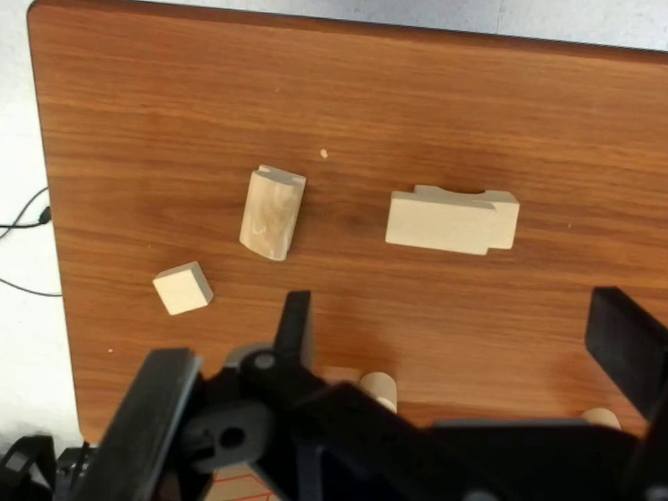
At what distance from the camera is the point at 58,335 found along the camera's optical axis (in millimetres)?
1469

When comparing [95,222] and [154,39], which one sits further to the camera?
[95,222]

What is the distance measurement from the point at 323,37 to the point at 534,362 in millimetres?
270

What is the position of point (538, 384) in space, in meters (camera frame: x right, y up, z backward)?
(0.155, -0.101, -0.377)

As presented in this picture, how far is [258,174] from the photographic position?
1.049 ft

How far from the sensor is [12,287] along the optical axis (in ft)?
4.677

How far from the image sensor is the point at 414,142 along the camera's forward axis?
0.322 m

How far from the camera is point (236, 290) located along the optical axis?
0.382 metres

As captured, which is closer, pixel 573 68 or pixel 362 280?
pixel 573 68

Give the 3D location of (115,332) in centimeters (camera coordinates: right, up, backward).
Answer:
(-17.0, -6.4, -41.0)

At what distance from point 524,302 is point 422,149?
132mm

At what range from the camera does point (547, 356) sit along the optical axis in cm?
36.7

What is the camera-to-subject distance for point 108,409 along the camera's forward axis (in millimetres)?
437

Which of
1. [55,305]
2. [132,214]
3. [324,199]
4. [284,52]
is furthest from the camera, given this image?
[55,305]

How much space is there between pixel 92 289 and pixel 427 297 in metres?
0.252

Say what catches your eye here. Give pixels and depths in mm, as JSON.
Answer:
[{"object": "arch block", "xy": [505, 224], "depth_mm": 300}, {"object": "rectangular block", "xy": [440, 223], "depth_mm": 294}]

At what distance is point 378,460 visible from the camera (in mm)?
78

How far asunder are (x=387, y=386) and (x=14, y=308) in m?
1.407
